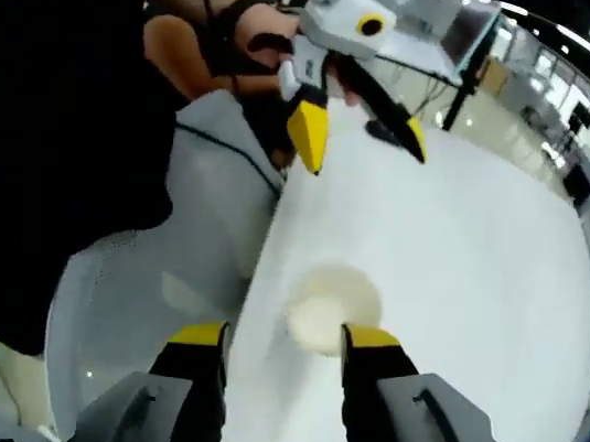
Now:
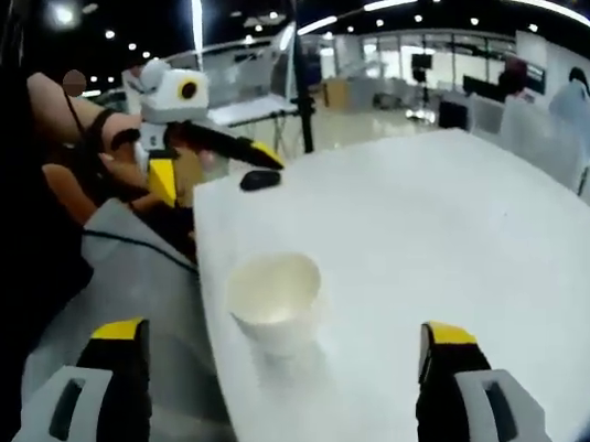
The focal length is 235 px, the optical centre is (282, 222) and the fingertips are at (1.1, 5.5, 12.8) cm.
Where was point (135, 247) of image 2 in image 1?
[227, 152]
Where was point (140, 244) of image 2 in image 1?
[235, 149]
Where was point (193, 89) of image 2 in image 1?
[375, 29]
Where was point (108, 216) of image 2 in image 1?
[210, 111]
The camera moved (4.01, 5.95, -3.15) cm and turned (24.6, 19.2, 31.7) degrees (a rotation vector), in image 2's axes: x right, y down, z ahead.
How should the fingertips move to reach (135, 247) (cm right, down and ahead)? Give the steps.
In image 1: (227, 152)
Lens distortion: too large to triangulate
Depth by eye ≈ 26.3 cm
Right of the camera ≈ -19.3 cm
Down from the camera ≈ 3.3 cm
From the fingertips = (right, down, depth) − fingertips = (-19.3, 3.3, 26.3) − (1.1, 5.5, 12.8) = (-20.4, -2.2, 13.5) cm
Between the fingers? no
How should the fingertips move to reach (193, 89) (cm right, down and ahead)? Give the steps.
In image 1: (375, 29)
Lens distortion: too large to triangulate
Depth by eye ≈ 22.3 cm
Right of the camera ≈ -10.1 cm
Down from the camera ≈ -15.1 cm
From the fingertips = (right, down, depth) − fingertips = (-10.1, -15.1, 22.3) − (1.1, 5.5, 12.8) = (-11.2, -20.6, 9.5) cm
Between the fingers? no
